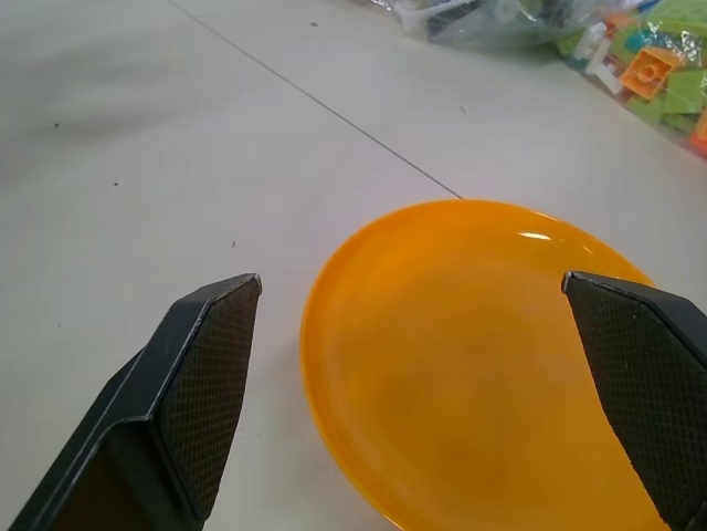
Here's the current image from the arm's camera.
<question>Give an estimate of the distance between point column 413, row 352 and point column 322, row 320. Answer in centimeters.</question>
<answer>~5.1 centimeters</answer>
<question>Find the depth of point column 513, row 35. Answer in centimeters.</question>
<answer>~41.8 centimeters</answer>
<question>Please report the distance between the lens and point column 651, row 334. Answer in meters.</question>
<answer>~0.073 meters</answer>
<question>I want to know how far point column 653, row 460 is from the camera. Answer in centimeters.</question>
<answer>~7.2 centimeters</answer>
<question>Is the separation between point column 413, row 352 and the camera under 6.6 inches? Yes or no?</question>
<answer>No</answer>
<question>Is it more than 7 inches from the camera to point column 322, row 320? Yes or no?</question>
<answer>Yes</answer>
